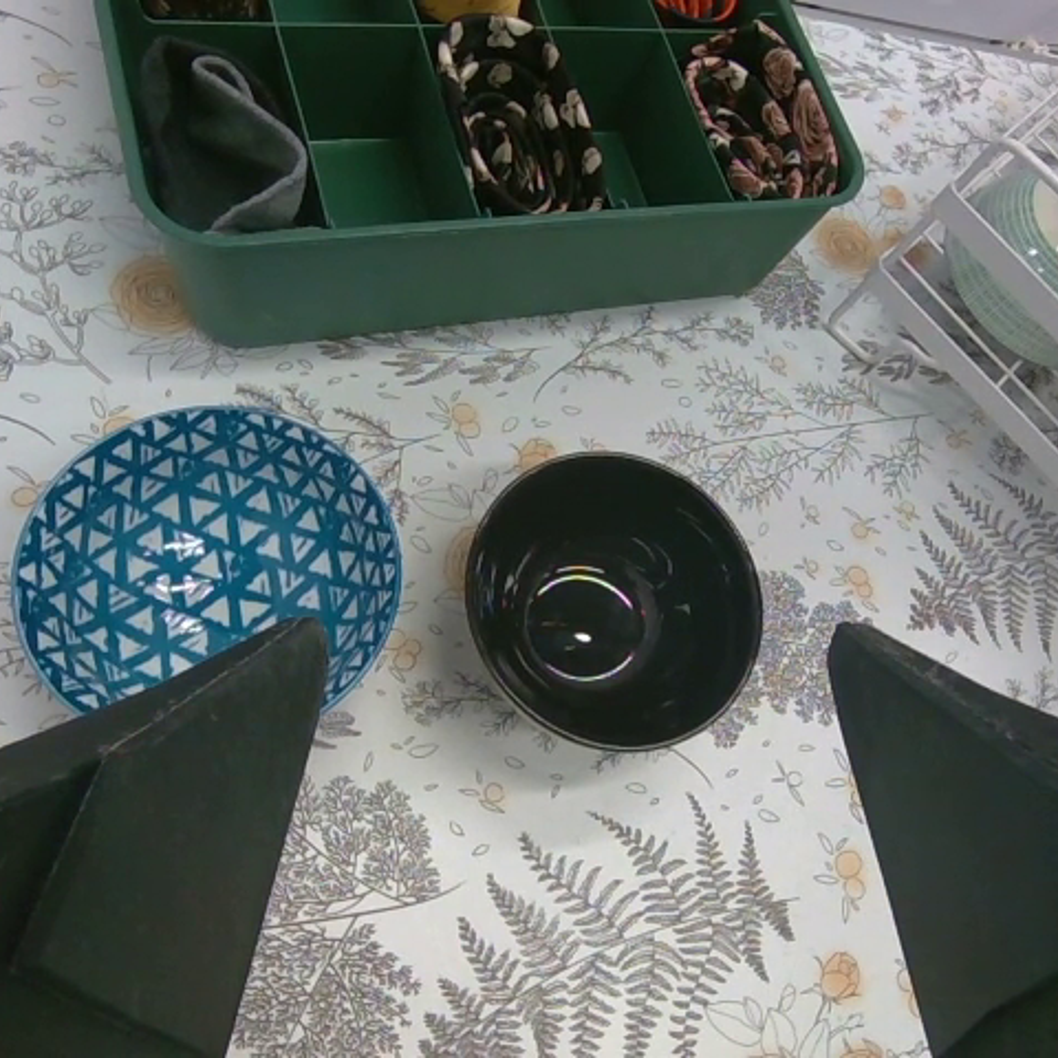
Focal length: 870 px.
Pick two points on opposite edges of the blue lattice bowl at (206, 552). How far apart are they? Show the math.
Physical span ≈ 11.7 cm
Edges: (14, 560), (402, 560)
Apparent span = 402 - 14 = 388 px
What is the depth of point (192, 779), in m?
0.10
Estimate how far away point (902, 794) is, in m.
0.12
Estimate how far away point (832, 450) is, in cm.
43.8
